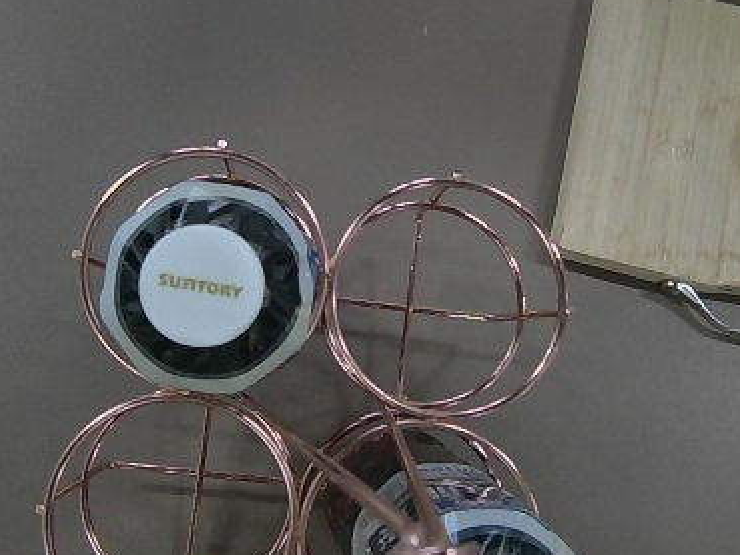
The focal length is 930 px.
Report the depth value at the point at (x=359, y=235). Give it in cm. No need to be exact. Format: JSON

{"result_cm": 49}

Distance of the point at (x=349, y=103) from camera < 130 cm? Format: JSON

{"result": true}

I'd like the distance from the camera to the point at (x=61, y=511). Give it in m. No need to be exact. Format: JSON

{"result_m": 0.44}

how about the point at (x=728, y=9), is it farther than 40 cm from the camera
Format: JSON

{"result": true}

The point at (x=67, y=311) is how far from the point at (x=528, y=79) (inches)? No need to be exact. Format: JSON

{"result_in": 11}

